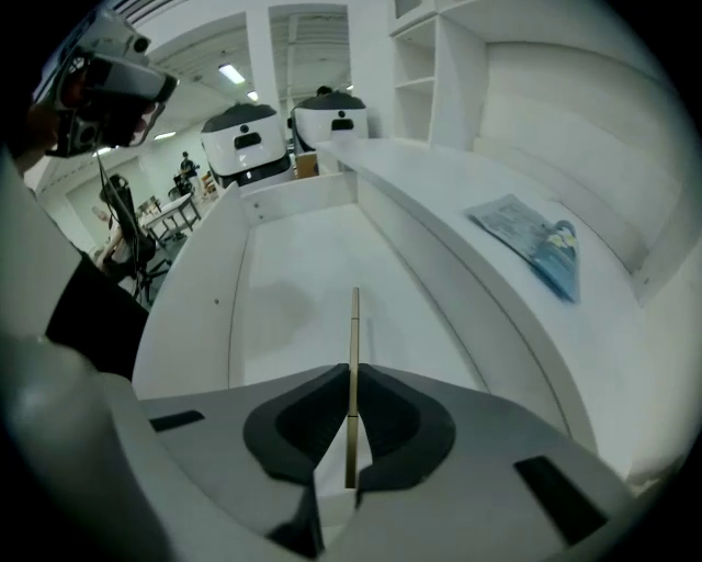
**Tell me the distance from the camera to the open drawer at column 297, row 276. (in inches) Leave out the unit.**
10.2

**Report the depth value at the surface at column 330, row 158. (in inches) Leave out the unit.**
15.7

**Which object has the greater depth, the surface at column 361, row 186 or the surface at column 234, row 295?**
surface at column 361, row 186

